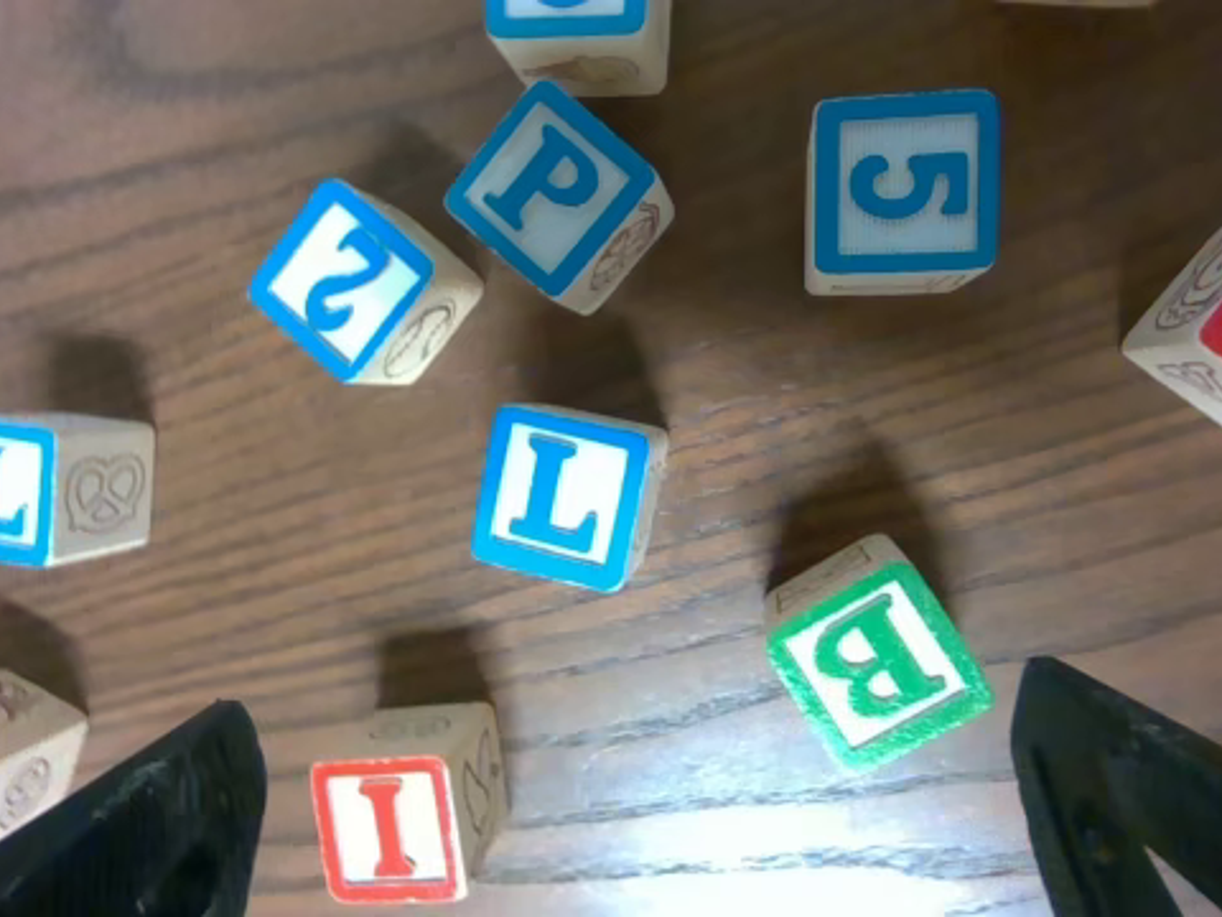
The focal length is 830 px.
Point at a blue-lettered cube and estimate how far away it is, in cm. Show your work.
Pixel: (905, 194)
Edges: (808, 192), (999, 192)
Span in the image = 999 − 808 = 191 px
Real span ≈ 3.1 cm
Depth = focal length × real span / span in the image = 830 × 3.1 / 191 = 13.5 cm
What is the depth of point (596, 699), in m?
0.186
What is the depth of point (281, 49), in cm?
19.2
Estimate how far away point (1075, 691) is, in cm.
8.4
